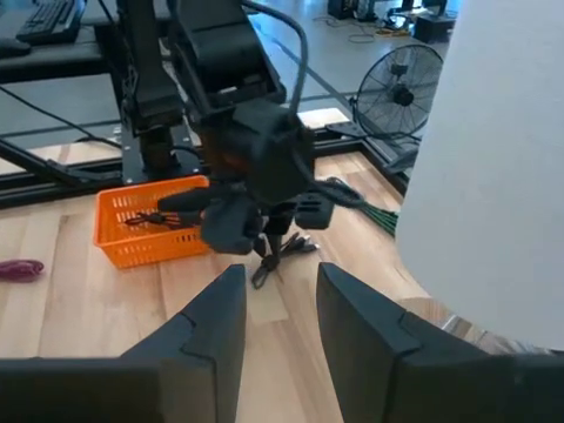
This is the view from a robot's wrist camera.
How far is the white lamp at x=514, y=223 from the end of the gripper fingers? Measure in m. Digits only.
0.146

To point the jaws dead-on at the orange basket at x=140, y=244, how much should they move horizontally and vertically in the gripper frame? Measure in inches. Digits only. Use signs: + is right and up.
(-5.5, -5.4)

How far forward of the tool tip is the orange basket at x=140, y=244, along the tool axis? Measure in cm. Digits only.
31.5

